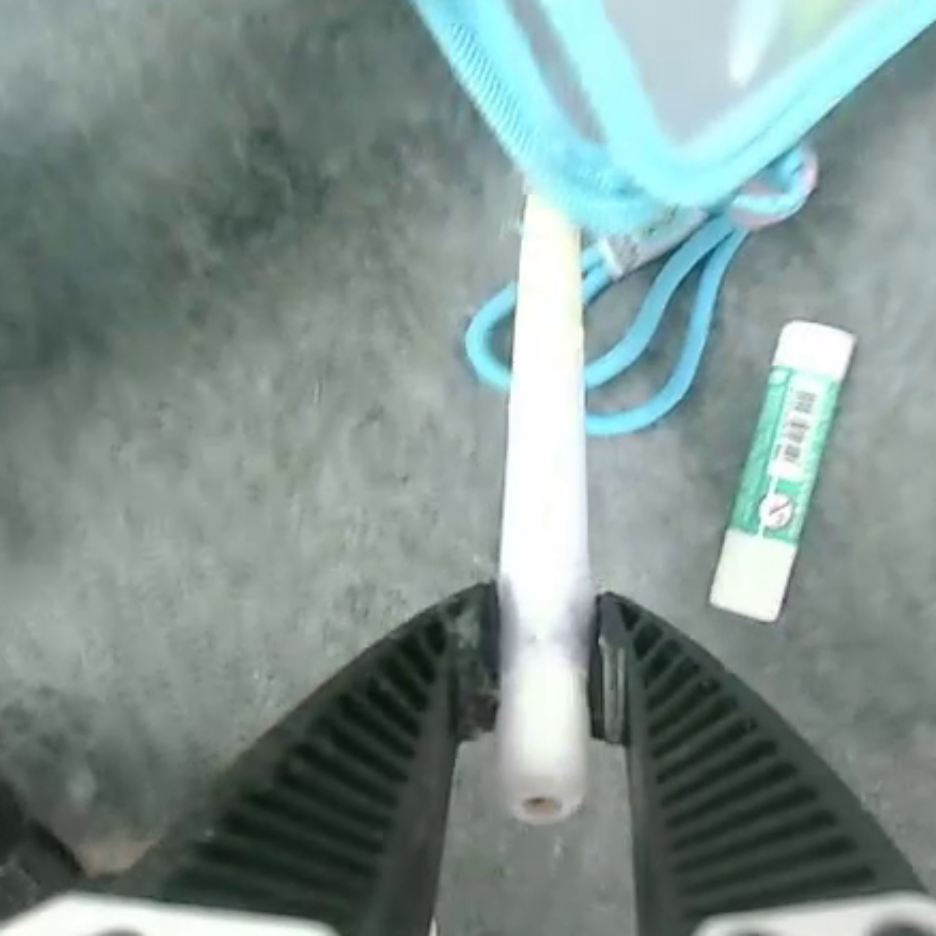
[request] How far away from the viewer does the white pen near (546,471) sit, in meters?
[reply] Looks like 0.154m.
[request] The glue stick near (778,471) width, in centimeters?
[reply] About 2.0cm, judging by the image.
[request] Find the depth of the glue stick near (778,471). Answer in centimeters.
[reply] I'd estimate 26.5cm.
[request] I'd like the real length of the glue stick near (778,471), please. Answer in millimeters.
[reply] Maybe 83mm.
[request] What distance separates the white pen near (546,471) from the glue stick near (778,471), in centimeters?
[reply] Just about 12.5cm.
